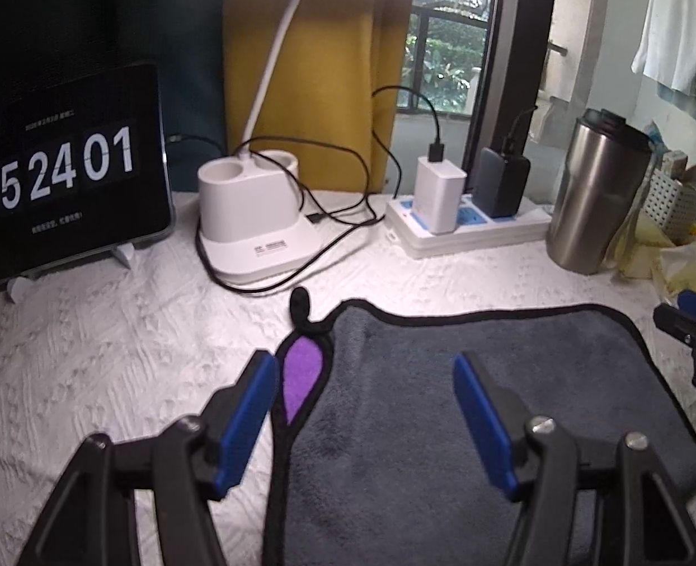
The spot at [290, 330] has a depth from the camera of 23.4 centimeters.
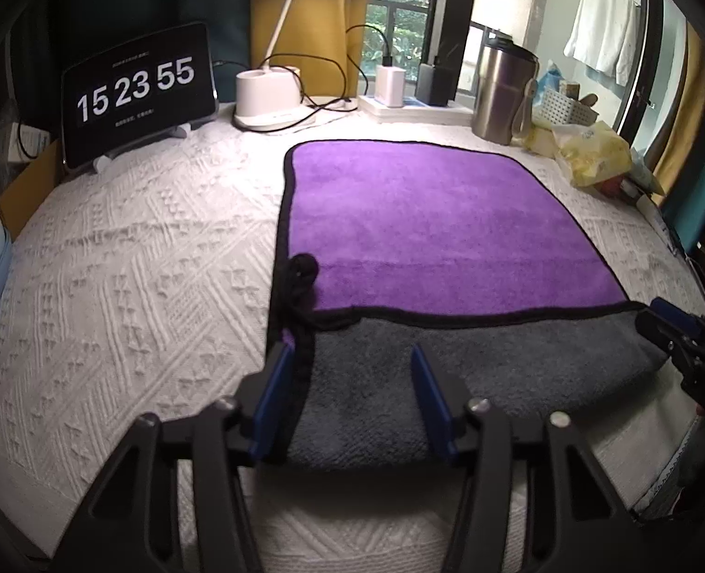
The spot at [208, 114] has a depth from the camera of 30.7 centimeters.
